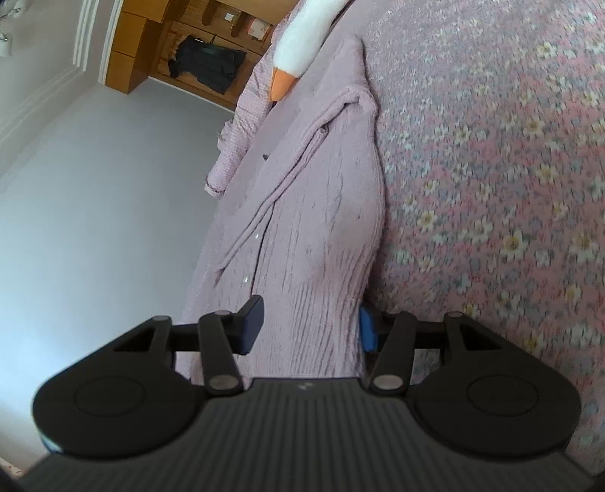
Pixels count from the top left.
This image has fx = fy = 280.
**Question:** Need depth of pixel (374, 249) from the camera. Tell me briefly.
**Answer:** Roughly 6.0 in.

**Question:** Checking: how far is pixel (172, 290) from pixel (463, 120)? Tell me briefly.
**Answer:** approx 94.2 in

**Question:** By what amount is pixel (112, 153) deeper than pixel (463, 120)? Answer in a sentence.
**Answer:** I'd say 86.2 in.

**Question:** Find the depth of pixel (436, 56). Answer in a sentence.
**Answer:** Its depth is about 6.5 in.

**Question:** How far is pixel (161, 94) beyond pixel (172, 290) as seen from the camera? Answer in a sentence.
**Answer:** Pixel (161, 94) is 38.7 in farther back.

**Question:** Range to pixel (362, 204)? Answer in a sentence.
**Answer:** The camera is 7.0 in from pixel (362, 204).

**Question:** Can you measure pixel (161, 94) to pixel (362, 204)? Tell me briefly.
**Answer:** Estimated: 158.6 in.

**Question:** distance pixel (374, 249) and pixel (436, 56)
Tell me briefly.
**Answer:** 6.1 in or so.

